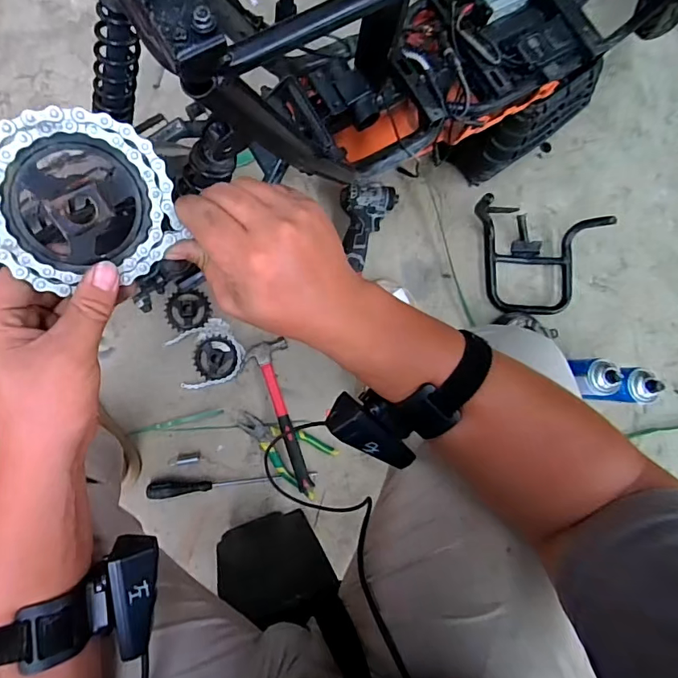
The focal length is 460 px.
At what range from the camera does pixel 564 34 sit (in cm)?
67.1

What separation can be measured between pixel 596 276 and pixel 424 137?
1.660 feet

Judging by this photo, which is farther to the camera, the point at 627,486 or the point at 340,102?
the point at 340,102

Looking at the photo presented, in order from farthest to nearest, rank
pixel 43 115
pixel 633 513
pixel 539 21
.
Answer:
pixel 539 21
pixel 633 513
pixel 43 115

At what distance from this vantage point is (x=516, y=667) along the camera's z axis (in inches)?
15.48

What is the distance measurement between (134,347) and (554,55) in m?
0.81

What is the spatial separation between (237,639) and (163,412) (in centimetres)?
46.6

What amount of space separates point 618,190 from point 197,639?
102.3 centimetres

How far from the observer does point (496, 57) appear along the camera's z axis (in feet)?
2.22

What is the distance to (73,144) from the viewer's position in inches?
9.20

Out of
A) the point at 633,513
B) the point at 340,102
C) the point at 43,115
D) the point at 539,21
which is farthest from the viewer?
the point at 539,21

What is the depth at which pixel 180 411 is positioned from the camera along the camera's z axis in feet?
2.65

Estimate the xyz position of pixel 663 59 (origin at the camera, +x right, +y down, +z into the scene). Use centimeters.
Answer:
(63.4, -56.0, 96.4)

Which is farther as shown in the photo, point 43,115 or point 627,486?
point 627,486

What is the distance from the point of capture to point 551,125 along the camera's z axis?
809 mm

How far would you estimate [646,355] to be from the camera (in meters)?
0.98

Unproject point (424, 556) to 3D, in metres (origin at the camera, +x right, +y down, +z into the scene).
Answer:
(0.070, 0.189, 0.426)

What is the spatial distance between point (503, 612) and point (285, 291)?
1.033 feet

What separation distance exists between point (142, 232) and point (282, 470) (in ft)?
2.09

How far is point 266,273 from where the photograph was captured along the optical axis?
0.855ft

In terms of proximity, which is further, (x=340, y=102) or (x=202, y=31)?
(x=340, y=102)

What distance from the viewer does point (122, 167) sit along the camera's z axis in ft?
0.82

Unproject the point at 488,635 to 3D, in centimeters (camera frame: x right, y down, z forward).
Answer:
(11.4, 23.3, 39.5)
